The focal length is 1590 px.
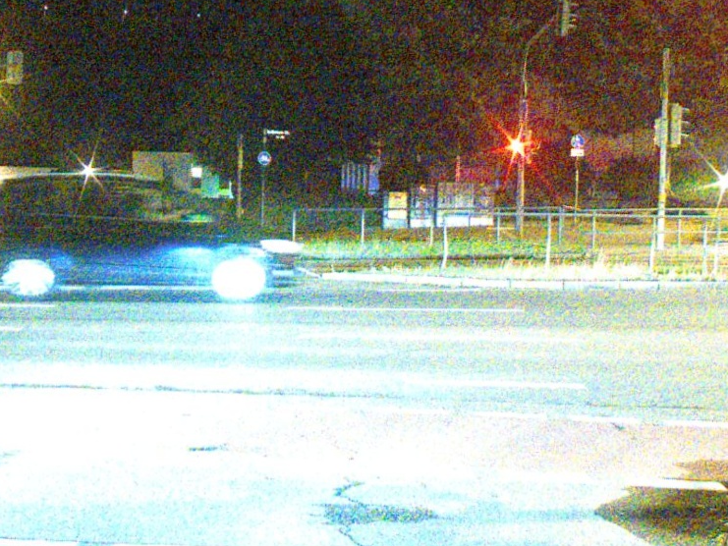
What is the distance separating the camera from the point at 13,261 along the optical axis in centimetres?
2075

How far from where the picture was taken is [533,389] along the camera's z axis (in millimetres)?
13164

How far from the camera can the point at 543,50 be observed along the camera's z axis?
52.5m

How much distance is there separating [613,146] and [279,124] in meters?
13.9

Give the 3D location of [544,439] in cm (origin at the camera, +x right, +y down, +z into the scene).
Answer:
(117, 103, 1055)

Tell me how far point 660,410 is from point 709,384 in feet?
6.03

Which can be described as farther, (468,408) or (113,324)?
(113,324)

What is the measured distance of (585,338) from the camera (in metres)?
17.3

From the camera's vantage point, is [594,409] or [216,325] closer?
[594,409]

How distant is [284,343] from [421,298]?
5742 millimetres

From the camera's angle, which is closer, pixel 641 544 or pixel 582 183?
pixel 641 544

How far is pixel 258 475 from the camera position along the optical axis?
885 centimetres

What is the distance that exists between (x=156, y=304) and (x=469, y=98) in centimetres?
3739

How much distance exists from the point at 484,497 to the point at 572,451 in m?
1.76

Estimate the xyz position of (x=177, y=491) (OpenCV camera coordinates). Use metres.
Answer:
(-0.96, 1.08, 8.21)

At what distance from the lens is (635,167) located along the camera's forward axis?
61.6 meters

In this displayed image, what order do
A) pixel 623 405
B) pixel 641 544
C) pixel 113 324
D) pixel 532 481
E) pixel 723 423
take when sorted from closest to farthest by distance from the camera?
1. pixel 641 544
2. pixel 532 481
3. pixel 723 423
4. pixel 623 405
5. pixel 113 324

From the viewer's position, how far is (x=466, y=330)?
17.8 m

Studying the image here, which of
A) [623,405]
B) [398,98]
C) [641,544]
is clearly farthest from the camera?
[398,98]

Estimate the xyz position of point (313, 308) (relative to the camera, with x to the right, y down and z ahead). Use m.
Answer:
(-0.64, 0.43, 20.20)

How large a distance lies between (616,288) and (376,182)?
133ft

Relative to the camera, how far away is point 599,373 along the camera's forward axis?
567 inches

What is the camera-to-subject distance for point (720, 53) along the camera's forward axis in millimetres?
53326
